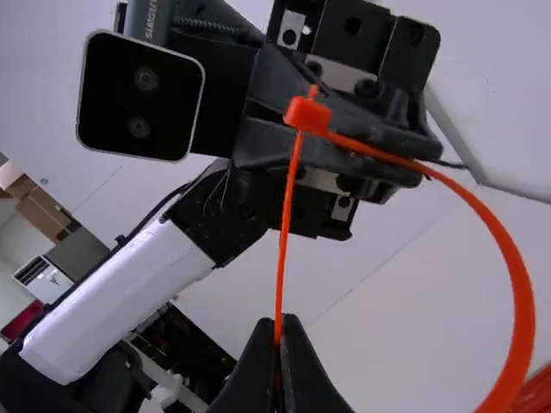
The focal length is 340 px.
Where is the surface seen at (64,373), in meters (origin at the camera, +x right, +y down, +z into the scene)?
(-0.172, 0.132, 0.270)

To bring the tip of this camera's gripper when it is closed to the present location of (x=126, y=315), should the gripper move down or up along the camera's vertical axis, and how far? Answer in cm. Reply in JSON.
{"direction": "down", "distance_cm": 4.6}

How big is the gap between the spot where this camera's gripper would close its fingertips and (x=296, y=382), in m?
0.04

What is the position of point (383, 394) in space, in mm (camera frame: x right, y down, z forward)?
(188, 324, 590)

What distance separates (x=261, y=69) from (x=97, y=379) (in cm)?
32.0

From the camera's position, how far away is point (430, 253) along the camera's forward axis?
78.1 centimetres

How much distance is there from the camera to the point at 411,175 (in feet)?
0.23

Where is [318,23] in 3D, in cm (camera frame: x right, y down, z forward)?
(1.7, -7.5, 13.4)

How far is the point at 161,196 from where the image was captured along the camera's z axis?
2.517 feet

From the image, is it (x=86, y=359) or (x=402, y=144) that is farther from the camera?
(x=86, y=359)

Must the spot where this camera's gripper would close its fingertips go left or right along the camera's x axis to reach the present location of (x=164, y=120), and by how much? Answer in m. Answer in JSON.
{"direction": "left", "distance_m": 0.044}

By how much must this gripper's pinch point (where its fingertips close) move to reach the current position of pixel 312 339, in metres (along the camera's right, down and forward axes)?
(0.089, 0.285, 0.740)

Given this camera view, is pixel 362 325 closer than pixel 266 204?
No

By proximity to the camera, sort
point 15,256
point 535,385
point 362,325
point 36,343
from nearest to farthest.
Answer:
point 36,343, point 535,385, point 362,325, point 15,256

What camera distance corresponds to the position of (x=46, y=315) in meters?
0.28

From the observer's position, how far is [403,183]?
7.1 centimetres

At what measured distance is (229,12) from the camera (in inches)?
7.87

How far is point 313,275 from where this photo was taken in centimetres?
85.8

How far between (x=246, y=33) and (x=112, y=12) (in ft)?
2.08

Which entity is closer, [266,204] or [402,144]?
[402,144]

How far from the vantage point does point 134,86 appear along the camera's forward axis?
123 mm

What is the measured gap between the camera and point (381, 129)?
0.07m

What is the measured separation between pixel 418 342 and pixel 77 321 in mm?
577

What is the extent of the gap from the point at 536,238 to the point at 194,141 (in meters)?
0.70

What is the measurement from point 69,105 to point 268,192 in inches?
28.96

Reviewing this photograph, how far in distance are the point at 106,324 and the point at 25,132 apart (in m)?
0.65

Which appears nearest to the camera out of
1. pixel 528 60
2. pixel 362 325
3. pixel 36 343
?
pixel 36 343
